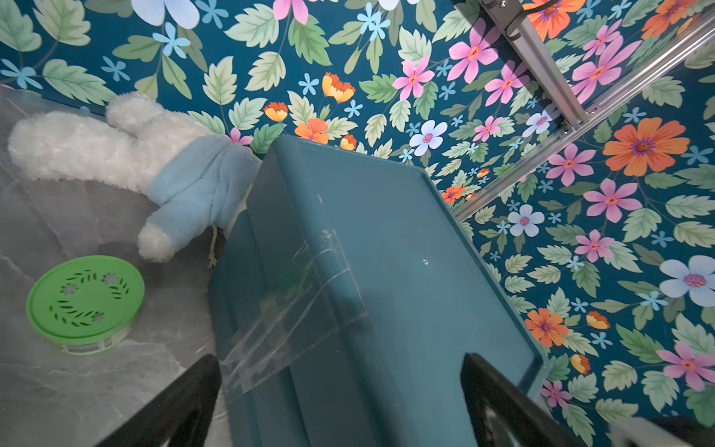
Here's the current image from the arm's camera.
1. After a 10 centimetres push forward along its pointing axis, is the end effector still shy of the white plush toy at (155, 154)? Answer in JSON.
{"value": true}
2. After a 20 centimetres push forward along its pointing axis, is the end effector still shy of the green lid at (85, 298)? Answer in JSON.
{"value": false}
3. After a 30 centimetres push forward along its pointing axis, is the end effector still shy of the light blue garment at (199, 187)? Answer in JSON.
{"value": false}
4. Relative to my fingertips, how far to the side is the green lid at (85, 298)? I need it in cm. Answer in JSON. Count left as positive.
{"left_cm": 21.1}
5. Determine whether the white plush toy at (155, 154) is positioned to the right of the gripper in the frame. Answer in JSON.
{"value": false}
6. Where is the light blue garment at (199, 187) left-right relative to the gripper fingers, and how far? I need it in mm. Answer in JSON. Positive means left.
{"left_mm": 167}
